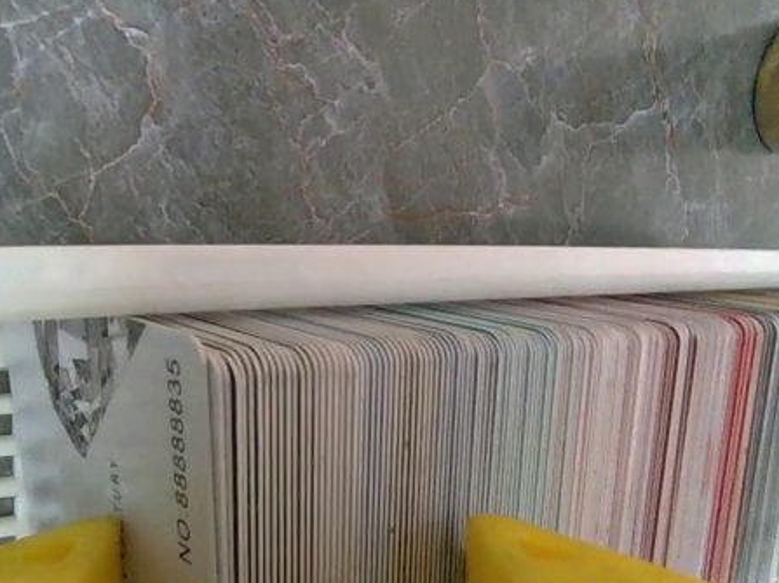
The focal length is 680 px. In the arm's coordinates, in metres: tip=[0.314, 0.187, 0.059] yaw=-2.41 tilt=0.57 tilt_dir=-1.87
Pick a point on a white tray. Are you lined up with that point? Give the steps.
White tray: pixel (255, 270)
Where the gripper would land: (298, 547)
Gap right in the image ≈ -0.005 m
Gap up in the image ≈ 0.039 m
Image right, in the arm's axes = (cos(yaw), sin(yaw)) = (cos(-2.41), sin(-2.41)) = (-0.744, -0.668)
Image up, in the arm's axes = (-sin(yaw), cos(yaw)) = (0.668, -0.744)
Move = gap right × image right + gap up × image up = -0.005 × (-0.744, -0.668) + 0.039 × (0.668, -0.744) = (0.030, -0.026) m
Goal = tip + move = (0.314, 0.187) + (0.030, -0.026) = (0.344, 0.161) m
Length of the move = √(0.030² + (-0.026)²) = 0.040 m
Lined up (within 0.02 m)? 0.040 ≥ 0.02, so no
